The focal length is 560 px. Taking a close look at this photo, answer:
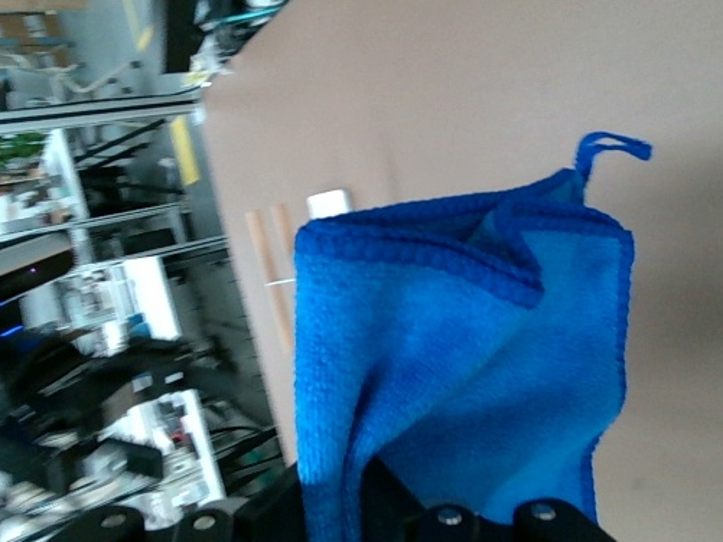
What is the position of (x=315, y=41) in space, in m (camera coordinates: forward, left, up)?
(0.866, 0.071, 0.358)

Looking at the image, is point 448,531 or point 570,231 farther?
point 570,231

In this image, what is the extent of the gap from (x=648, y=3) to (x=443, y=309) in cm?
44.1

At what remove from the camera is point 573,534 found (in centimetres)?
9.6

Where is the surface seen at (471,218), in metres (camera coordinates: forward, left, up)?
(0.136, -0.027, 0.013)

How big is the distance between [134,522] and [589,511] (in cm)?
11.2

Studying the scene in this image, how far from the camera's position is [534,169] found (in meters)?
0.58

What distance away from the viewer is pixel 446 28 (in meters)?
0.63

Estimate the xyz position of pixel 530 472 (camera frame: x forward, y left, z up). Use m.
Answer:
(0.143, -0.044, -0.052)

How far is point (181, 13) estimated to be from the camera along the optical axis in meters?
1.13

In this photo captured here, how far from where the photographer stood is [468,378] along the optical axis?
0.438 ft

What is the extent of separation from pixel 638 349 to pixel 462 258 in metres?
0.48

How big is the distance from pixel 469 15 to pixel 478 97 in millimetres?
87

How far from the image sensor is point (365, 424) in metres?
0.13

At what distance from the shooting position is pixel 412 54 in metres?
0.69

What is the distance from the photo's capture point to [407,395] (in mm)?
128

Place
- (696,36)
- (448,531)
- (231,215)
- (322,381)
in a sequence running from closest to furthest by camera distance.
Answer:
(448,531) → (322,381) → (696,36) → (231,215)

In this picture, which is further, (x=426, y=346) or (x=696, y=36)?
(x=696, y=36)

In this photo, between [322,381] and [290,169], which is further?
[290,169]

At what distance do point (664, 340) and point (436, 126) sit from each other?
0.36 m

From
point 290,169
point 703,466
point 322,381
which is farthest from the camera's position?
point 290,169

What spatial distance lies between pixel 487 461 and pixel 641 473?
523mm

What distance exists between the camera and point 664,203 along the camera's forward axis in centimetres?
47.2
